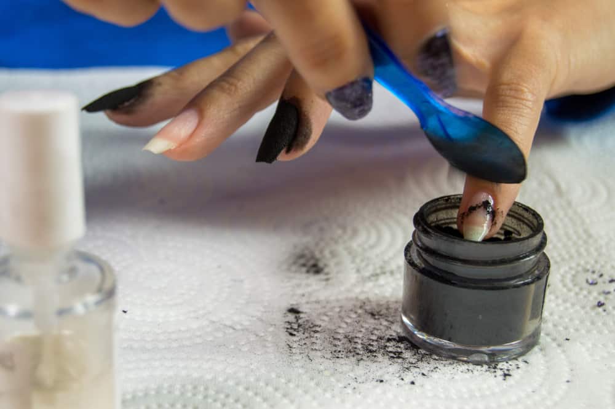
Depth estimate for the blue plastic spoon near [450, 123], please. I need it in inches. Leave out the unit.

10.0

